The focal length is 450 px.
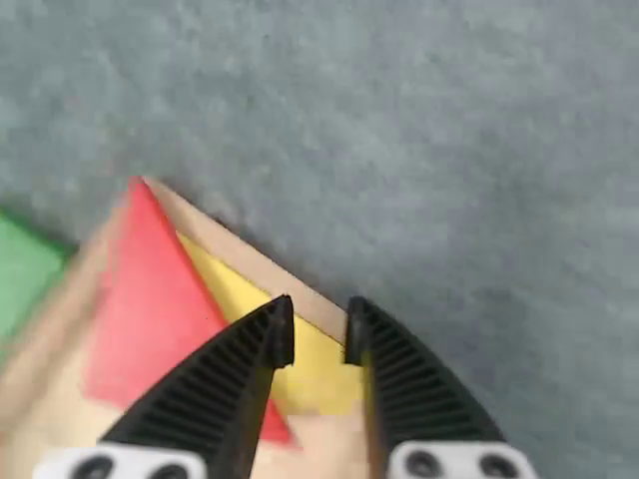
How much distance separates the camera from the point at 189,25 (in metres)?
0.173

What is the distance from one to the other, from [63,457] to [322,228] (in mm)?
119

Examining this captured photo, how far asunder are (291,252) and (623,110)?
0.160 meters

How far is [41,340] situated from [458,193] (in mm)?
162

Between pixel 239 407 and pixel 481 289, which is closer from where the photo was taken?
pixel 239 407

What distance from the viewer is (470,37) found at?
0.624ft

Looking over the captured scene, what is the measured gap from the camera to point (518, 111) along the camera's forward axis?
0.192 m

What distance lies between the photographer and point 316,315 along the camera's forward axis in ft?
0.554

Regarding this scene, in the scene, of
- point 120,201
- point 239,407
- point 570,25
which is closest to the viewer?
point 239,407

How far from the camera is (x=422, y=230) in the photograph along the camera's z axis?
0.182 meters

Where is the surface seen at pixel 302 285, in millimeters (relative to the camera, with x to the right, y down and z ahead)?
(-5, 19, 169)

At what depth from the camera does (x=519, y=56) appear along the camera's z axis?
0.634 ft

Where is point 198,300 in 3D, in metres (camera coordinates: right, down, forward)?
(-0.040, 0.023, 0.155)

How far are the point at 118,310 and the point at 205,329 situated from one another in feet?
0.097

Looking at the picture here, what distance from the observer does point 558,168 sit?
0.632 ft

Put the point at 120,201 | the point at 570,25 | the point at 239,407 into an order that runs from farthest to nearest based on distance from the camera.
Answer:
the point at 570,25 → the point at 120,201 → the point at 239,407

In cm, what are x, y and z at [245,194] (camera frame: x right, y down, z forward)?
(-2.6, -1.5, 17.2)

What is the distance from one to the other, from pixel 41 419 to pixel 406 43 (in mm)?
195

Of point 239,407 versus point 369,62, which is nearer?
point 239,407

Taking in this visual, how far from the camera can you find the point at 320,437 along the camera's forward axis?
0.550 feet

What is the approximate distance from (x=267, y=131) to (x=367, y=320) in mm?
90

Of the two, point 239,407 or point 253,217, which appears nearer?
point 239,407

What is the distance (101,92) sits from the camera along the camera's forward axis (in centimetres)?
16.6
